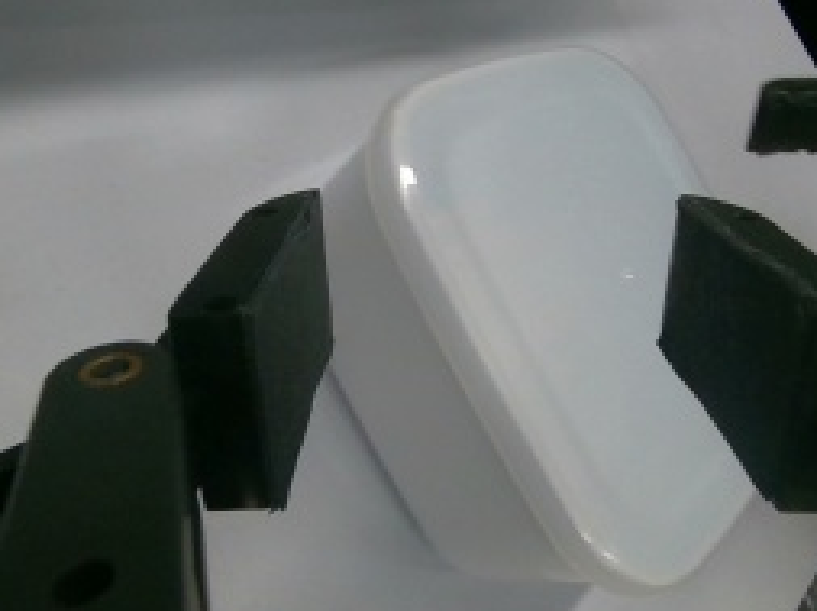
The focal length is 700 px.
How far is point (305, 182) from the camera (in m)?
0.21
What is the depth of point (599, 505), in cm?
14.2
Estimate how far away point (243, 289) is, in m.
0.08
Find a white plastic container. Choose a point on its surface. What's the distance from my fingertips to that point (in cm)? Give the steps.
Where the fingertips would meet: at (483, 235), depth ~ 10.8 cm
White plastic container: at (563, 467), depth ~ 14.1 cm
Forward = object depth - fingertip depth = 14.1 - 10.8 = 3.3 cm
Right of the fingertips ~ 1.8 cm
Down from the fingertips ~ 4.5 cm
Total distance = sqrt(forward**2 + right**2 + down**2) = sqrt(3.3**2 + 1.8**2 + 4.5**2) = 5.9 cm
